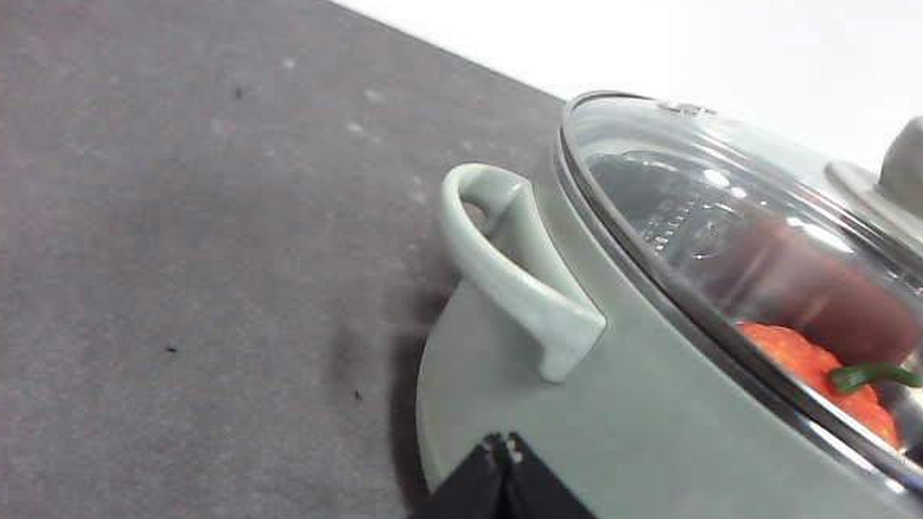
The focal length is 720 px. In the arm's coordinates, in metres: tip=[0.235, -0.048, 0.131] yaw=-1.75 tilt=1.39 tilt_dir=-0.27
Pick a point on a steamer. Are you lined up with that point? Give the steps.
Steamer: at (649, 438)
Going straight down, the gripper lands: below the picture
Gap right in the picture ≈ 0.046 m
Gap up in the picture ≈ 0.049 m
Picture right, in the arm's axes = (cos(yaw), sin(yaw)) = (cos(-1.75), sin(-1.75)) = (-0.178, -0.984)
Picture up, in the arm's axes = (-sin(yaw), cos(yaw)) = (0.984, -0.178)
Move = gap right × picture right + gap up × picture up = 0.046 × (-0.178, -0.984) + 0.049 × (0.984, -0.178) = (0.040, -0.054) m
New position = tip + move = (0.235, -0.048) + (0.040, -0.054) = (0.275, -0.102) m
Length of the move = √(0.040² + (-0.054)²) = 0.067 m
Lined up (within 0.02 m)? 0.067 ≥ 0.02, so no
